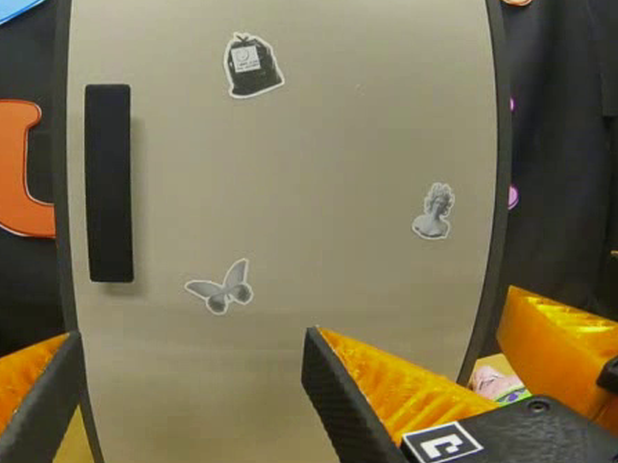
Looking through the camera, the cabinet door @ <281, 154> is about 30.5 centimetres away.
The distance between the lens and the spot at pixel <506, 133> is 34.7 centimetres.
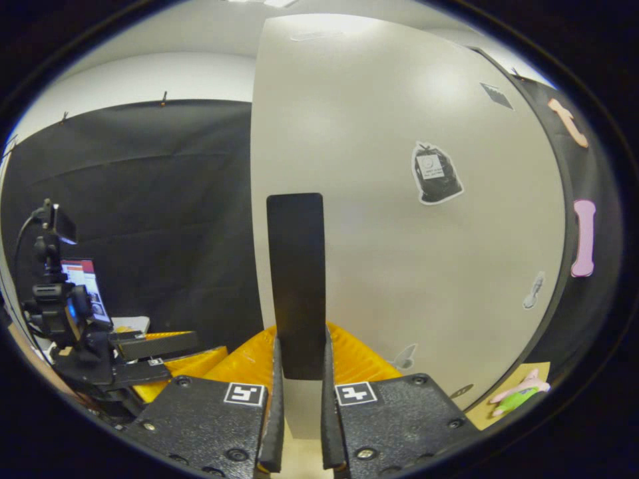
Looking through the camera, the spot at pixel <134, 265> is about 37.3 centimetres away.
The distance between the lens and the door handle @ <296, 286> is 11.0 centimetres.
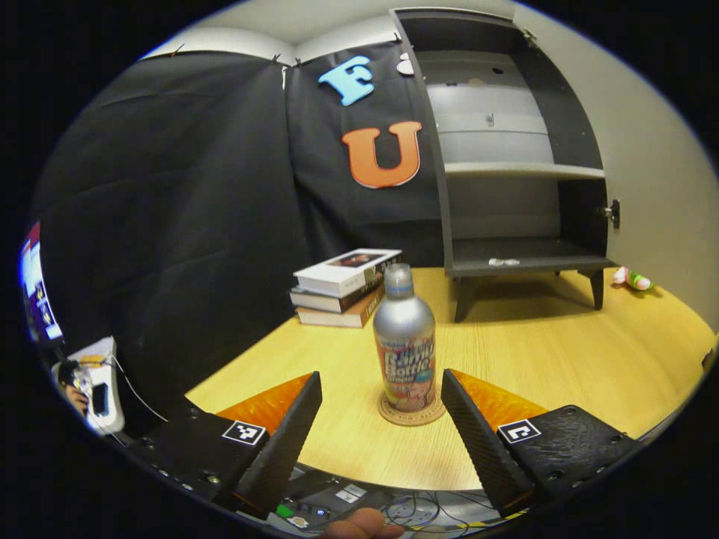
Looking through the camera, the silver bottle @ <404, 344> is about 20.8 centimetres away.
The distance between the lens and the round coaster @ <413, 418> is 23.4 centimetres.
